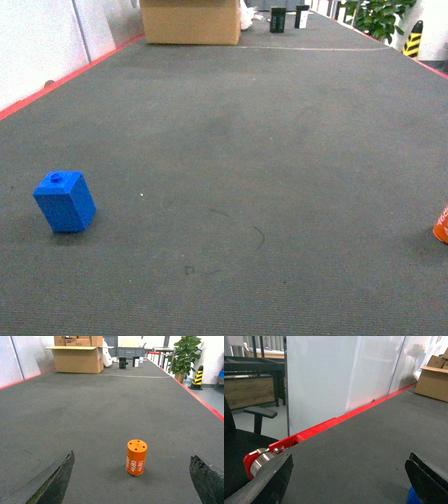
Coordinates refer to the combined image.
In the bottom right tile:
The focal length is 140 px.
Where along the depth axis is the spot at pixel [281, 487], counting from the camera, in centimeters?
8.4 centimeters
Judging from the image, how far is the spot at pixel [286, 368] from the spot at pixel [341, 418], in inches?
26.6 inches
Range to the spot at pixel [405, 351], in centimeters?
110.3 centimeters
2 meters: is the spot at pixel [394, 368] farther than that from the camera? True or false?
False
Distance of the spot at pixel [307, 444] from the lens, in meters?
0.455 meters
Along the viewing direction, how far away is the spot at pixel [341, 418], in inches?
25.8 inches
